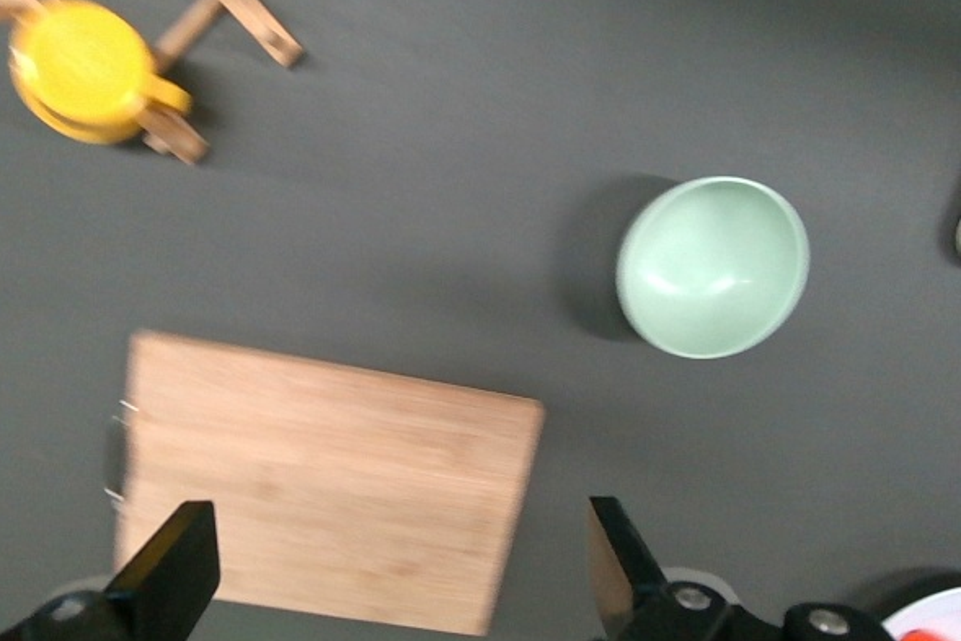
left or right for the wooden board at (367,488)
I'd say left.
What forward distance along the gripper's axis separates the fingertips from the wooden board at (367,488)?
365 millimeters along the approach axis.
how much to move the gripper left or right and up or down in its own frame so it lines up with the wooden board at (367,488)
Go 55 millimeters left and 131 millimeters down.
